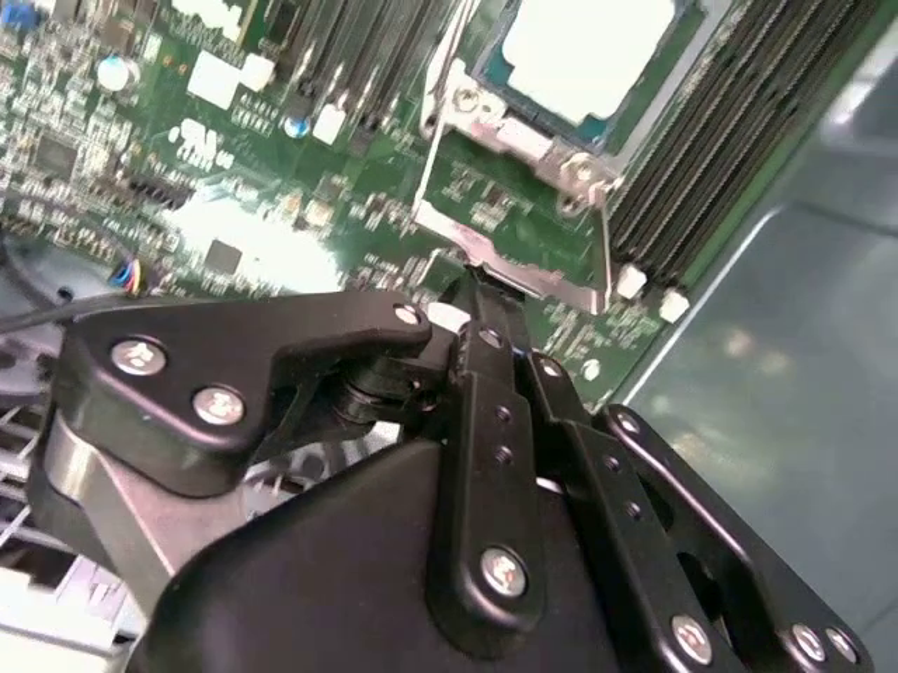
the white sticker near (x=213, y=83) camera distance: 173 mm.
